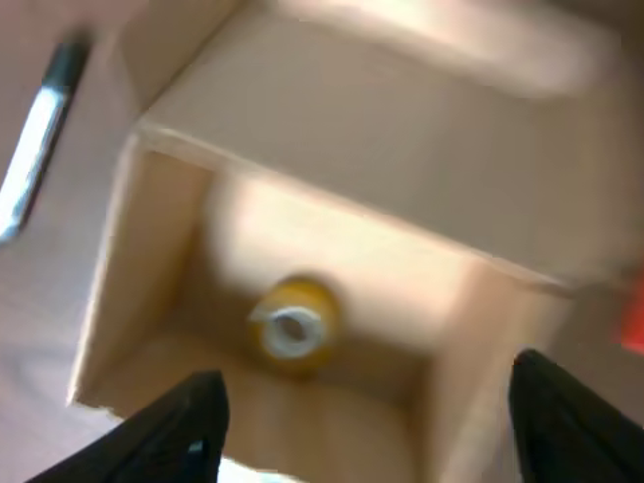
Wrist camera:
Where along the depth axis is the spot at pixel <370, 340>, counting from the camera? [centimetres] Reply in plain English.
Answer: The spot at pixel <370, 340> appears at a camera distance of 30.3 cm.
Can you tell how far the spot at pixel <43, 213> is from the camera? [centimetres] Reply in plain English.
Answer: Along the camera's viewing axis, the spot at pixel <43, 213> is 30.7 cm out.
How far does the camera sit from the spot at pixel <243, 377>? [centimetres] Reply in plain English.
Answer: The distance between the camera and the spot at pixel <243, 377> comes out to 29.7 cm.
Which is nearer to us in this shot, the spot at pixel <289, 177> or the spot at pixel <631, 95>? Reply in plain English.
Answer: Of the spot at pixel <289, 177> and the spot at pixel <631, 95>, nearest the camera position is the spot at pixel <289, 177>.
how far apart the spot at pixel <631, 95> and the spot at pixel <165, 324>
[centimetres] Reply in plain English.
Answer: Going straight from the spot at pixel <631, 95> to the spot at pixel <165, 324> covers 33.5 cm.
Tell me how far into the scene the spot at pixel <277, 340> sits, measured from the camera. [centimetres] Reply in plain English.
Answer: The estimated depth of the spot at pixel <277, 340> from the camera is 30.3 cm.
